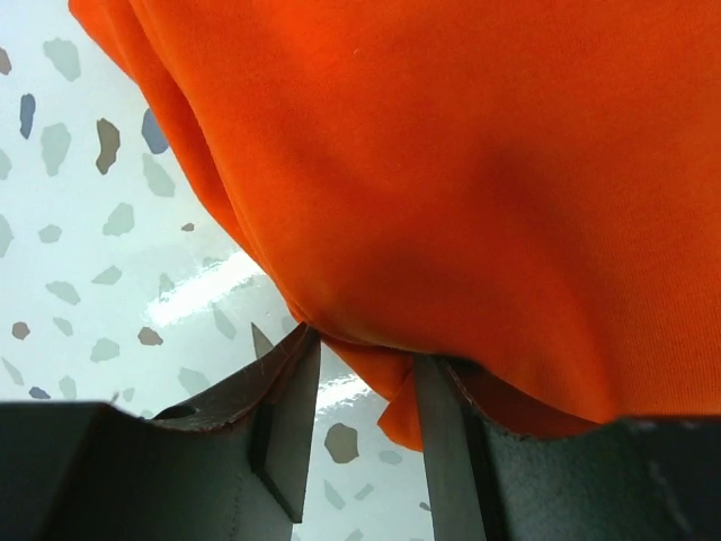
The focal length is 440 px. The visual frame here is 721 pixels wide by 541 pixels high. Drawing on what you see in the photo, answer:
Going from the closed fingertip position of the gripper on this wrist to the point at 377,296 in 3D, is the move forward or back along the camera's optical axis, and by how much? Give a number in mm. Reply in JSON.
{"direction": "back", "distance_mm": 28}

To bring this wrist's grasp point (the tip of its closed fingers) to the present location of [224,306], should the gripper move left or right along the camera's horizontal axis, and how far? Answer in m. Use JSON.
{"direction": "left", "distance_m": 0.054}

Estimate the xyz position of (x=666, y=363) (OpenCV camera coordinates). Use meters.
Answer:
(0.079, 0.023, 0.116)

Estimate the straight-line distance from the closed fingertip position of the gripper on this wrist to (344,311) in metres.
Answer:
0.026

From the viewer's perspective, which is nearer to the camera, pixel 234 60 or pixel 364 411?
pixel 234 60

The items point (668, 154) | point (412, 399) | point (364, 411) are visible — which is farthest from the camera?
point (364, 411)

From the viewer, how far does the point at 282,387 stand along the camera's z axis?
0.088 metres

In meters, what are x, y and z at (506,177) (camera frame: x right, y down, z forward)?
(0.035, -0.026, 0.114)

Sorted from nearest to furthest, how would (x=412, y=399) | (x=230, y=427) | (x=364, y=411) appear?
(x=230, y=427) < (x=412, y=399) < (x=364, y=411)

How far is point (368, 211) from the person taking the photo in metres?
0.117

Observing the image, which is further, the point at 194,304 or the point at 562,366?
the point at 194,304

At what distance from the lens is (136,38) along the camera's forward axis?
0.128m

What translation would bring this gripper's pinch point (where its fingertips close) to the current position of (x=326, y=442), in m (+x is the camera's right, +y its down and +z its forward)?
(-0.016, 0.048, 0.028)

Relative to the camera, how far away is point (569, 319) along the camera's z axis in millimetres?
122

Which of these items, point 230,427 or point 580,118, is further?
point 580,118

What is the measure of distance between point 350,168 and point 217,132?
3.9 centimetres

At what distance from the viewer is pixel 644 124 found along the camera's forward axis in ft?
0.342

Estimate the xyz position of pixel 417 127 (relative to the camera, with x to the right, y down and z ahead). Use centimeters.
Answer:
(1.2, -3.8, 11.3)

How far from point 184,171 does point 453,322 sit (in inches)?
3.84

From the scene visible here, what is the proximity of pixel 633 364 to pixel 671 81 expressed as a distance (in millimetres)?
71

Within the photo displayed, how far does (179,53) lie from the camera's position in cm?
11.7

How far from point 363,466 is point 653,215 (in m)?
0.135

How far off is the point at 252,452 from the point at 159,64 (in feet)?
0.387

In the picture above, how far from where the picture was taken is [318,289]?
0.124 metres

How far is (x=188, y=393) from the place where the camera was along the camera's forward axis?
185 mm

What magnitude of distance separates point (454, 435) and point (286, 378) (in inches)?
1.43

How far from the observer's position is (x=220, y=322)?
0.562 ft
